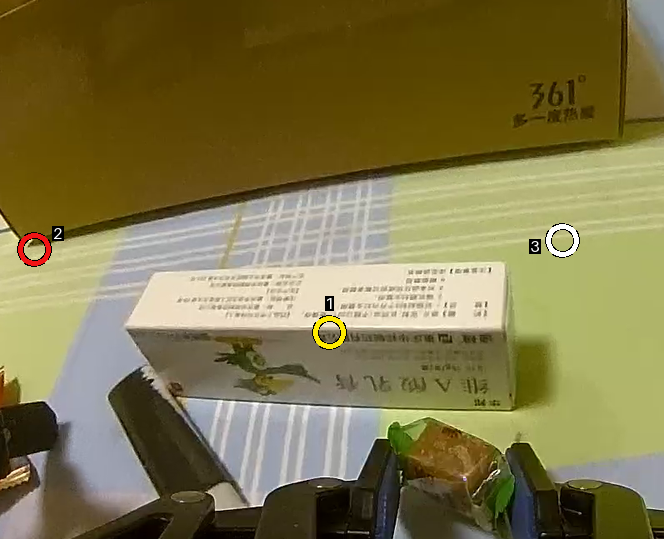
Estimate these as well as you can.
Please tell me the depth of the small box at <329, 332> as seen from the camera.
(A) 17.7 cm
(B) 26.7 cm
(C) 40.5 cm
(A) 17.7 cm
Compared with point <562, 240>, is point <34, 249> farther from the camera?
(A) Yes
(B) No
(A) Yes
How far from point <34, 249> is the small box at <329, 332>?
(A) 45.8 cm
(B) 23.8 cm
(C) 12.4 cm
(B) 23.8 cm
